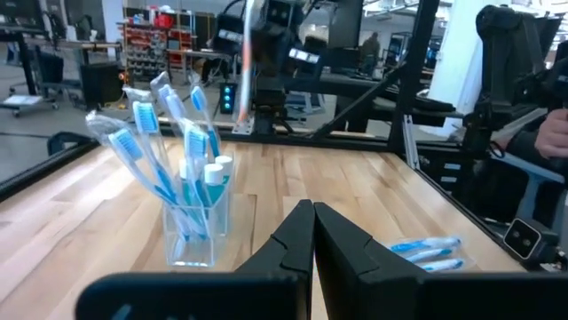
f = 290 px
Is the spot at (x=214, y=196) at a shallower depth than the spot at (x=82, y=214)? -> Yes
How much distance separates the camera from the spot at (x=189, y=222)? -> Roughly 0.335 m
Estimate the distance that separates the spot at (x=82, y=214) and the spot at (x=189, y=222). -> Roughly 0.219 m
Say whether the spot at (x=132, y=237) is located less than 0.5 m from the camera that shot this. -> Yes
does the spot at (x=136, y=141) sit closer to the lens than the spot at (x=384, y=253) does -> No
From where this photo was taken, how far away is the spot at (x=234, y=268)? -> Roughly 0.364 m
